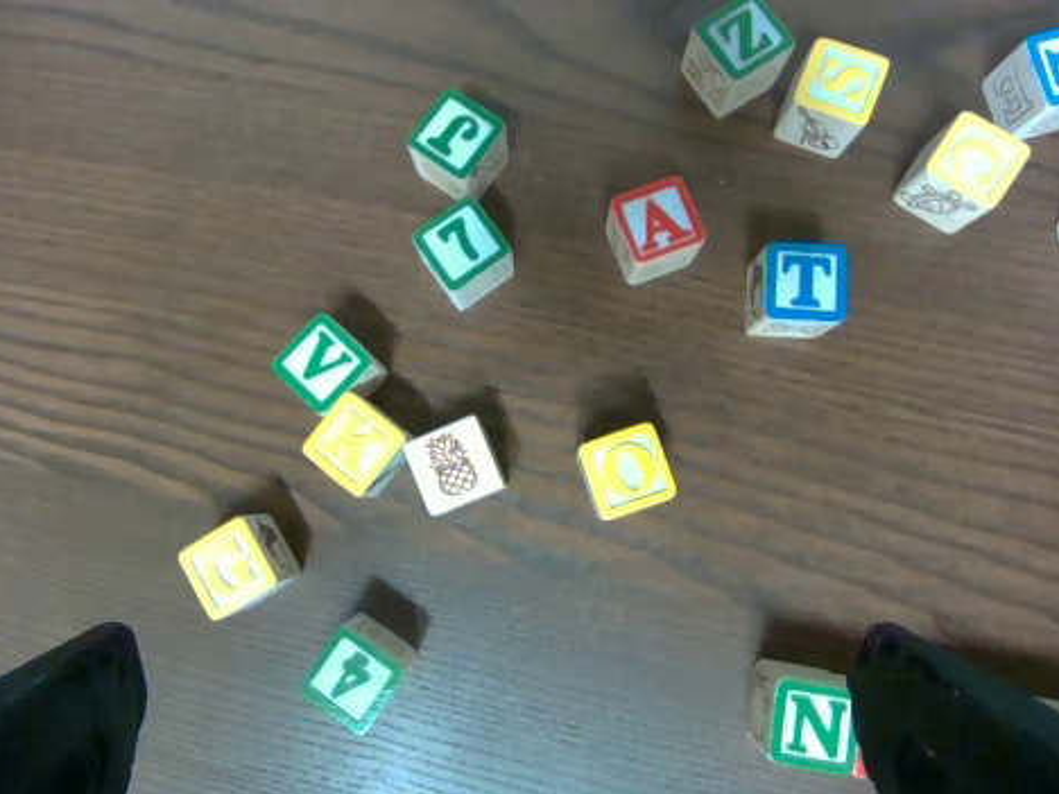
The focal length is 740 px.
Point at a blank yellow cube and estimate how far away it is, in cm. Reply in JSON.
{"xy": [240, 564], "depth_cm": 28.0}
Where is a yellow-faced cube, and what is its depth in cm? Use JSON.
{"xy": [623, 460], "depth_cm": 27.5}
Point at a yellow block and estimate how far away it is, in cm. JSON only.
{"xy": [842, 71], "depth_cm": 28.6}
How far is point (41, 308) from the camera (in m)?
0.333
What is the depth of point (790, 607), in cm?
29.3
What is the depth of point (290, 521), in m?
0.312
